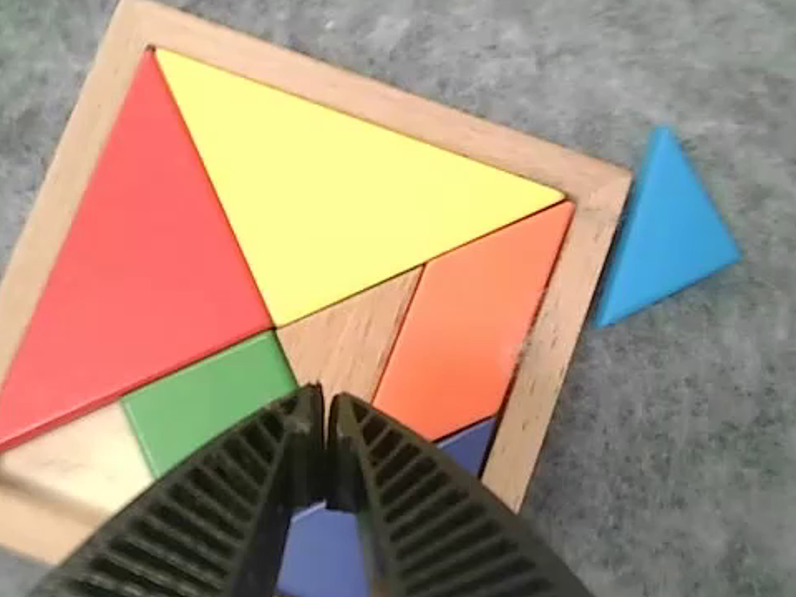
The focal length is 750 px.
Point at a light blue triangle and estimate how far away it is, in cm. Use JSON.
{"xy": [667, 231], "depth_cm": 16.4}
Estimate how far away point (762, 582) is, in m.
0.165
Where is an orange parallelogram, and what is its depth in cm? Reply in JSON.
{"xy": [470, 322], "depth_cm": 16.1}
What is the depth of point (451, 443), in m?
0.159
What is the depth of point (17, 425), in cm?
16.1
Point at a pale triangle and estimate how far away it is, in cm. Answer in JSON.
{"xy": [63, 465], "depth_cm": 16.5}
